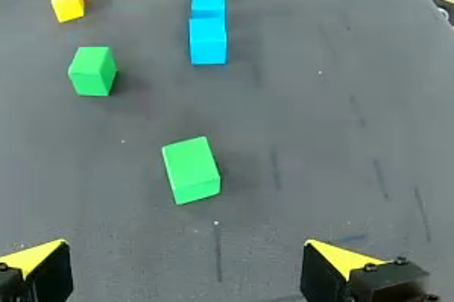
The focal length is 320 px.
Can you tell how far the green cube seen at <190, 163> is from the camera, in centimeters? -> 19.7
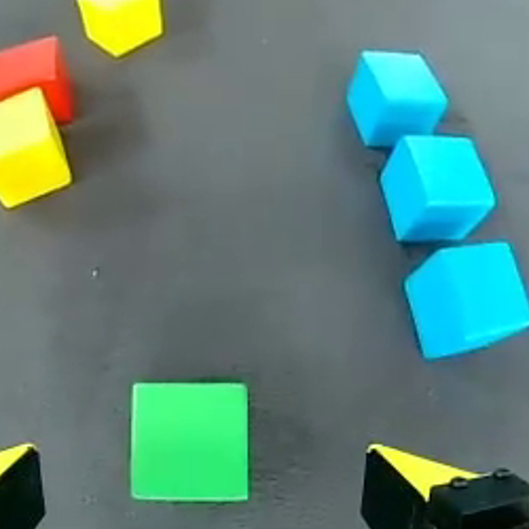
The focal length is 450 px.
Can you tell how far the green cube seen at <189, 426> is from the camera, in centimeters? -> 10.8
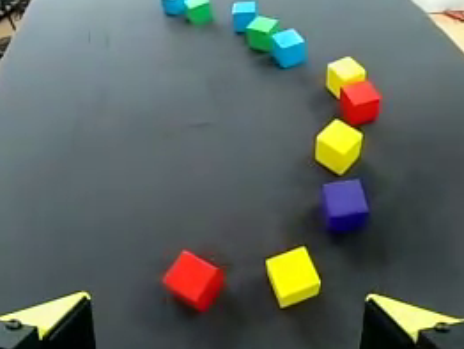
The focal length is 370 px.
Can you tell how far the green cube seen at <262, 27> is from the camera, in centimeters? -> 42.7
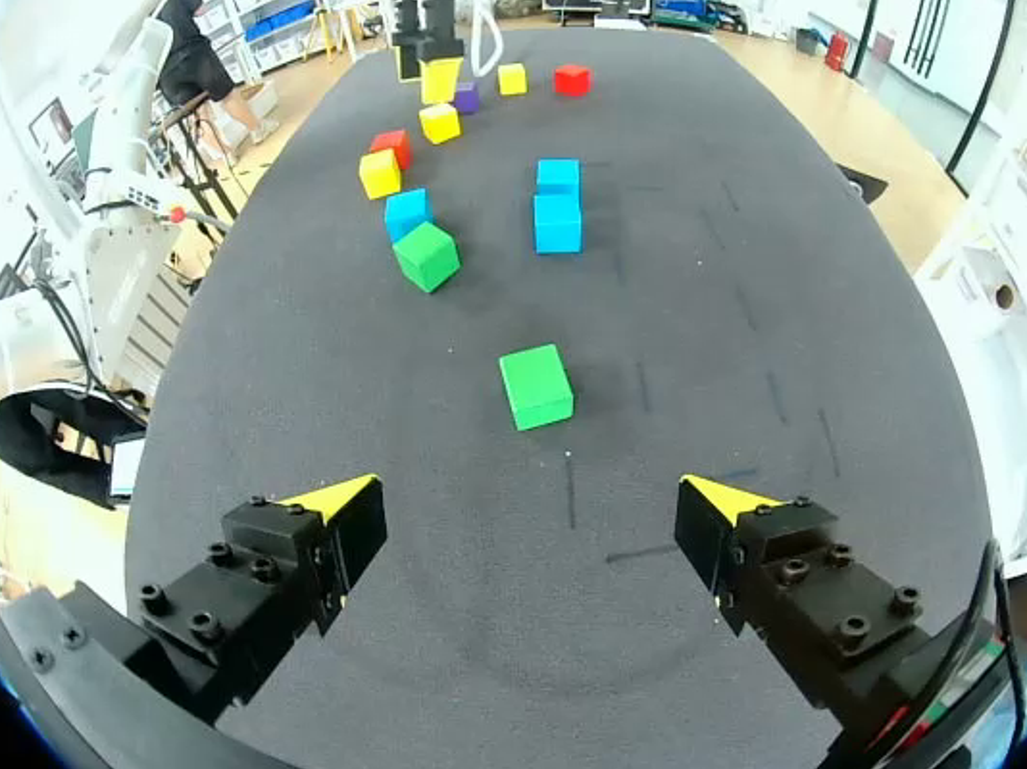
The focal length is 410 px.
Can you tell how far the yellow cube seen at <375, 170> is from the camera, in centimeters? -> 30.2
